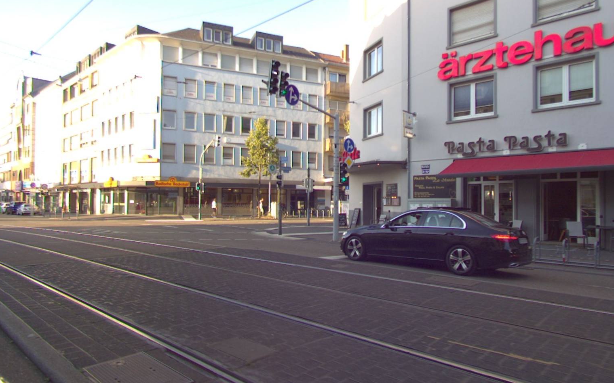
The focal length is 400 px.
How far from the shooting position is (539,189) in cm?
1405

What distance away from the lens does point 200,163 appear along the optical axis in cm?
3929

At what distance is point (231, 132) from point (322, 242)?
115 ft

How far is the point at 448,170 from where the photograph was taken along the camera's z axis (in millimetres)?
15234

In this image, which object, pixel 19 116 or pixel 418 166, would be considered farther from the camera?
pixel 19 116

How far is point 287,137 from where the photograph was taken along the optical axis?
140 feet

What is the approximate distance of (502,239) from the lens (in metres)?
7.94

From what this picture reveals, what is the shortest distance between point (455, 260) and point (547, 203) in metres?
8.33

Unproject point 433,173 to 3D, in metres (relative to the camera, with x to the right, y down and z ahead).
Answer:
(5.42, -0.75, 16.95)

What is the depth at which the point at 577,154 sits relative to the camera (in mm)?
12878

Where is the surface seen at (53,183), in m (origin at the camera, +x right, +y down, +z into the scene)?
(-31.30, -0.95, 51.48)

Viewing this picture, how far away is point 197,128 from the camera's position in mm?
39250

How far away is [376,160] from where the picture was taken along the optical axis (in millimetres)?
20135

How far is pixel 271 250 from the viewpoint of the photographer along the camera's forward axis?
42.1 ft

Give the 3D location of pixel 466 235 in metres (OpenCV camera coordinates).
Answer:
(3.33, 0.90, 8.29)

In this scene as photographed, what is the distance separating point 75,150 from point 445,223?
169ft

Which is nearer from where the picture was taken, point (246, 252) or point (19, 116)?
point (246, 252)

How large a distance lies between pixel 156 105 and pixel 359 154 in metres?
26.1

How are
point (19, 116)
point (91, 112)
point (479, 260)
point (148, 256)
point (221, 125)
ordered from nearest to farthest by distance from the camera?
point (479, 260) < point (148, 256) < point (221, 125) < point (91, 112) < point (19, 116)

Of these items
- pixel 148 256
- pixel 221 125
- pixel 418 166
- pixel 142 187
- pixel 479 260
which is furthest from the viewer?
pixel 221 125

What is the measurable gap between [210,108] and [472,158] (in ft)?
97.2

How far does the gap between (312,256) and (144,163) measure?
31.0m
